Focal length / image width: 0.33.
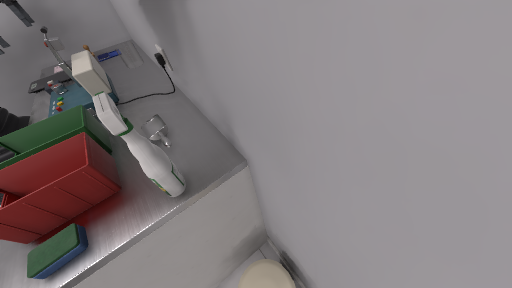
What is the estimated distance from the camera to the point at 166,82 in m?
0.906

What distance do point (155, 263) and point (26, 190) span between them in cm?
40.5

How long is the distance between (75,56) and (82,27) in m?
0.735

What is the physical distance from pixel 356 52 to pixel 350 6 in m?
0.028

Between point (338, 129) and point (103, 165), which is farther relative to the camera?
point (103, 165)

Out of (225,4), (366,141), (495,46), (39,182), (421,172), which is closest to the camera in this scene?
(495,46)

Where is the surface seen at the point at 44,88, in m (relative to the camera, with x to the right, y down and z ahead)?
(-1.168, -0.306, 1.009)

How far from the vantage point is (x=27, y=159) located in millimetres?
468

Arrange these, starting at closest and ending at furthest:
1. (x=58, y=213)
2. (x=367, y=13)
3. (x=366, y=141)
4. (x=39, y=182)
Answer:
1. (x=367, y=13)
2. (x=366, y=141)
3. (x=58, y=213)
4. (x=39, y=182)

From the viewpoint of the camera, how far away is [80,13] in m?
1.238

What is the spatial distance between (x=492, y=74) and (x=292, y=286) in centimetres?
91.6

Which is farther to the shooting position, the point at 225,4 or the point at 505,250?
the point at 225,4

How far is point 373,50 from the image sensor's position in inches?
4.63

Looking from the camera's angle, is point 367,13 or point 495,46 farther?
point 367,13

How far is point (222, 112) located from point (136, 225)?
349 millimetres

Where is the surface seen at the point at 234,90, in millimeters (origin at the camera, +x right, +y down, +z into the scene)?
(-40, -99, 338)

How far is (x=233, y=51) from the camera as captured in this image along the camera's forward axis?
0.866ft

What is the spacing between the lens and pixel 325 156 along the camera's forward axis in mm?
220

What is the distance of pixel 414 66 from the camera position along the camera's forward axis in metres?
0.105

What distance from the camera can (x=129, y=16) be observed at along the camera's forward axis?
929mm

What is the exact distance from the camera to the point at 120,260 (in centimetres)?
44.5

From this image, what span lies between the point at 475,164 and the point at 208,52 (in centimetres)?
36.8

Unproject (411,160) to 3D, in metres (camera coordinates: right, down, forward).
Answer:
(0.116, 0.012, 0.136)
